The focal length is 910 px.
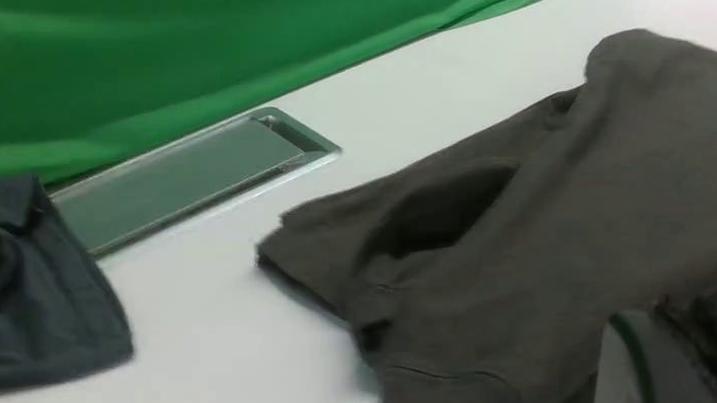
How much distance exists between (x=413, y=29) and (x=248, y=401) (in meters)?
0.427

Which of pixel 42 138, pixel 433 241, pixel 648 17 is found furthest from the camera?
pixel 648 17

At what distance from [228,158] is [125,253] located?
0.115 meters

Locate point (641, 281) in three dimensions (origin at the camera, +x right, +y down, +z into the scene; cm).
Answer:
(12.7, 3.6, 42.0)

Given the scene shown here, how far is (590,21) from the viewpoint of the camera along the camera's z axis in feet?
2.481

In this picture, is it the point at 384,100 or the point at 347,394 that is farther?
the point at 384,100

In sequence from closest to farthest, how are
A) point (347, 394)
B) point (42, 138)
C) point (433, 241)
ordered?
point (347, 394) → point (433, 241) → point (42, 138)

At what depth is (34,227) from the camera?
1.943 feet

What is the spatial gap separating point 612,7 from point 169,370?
1.638 feet

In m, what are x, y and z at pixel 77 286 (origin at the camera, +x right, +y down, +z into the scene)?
(-0.165, 0.050, 0.537)

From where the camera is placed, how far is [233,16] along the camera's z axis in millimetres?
698

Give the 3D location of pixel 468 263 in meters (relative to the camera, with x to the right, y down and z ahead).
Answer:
(0.055, 0.031, 0.459)

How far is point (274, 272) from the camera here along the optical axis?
0.531 meters

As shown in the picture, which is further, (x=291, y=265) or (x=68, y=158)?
(x=68, y=158)

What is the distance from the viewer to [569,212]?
48.2 centimetres

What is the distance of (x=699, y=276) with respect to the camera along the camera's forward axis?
1.369 ft

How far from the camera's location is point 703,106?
21.88 inches

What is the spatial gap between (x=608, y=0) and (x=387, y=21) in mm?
191

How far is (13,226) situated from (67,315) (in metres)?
0.076

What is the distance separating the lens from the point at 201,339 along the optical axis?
1.609 feet

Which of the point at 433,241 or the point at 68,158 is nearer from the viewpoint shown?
the point at 433,241

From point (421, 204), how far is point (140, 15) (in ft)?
0.936

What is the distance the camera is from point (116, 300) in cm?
52.3
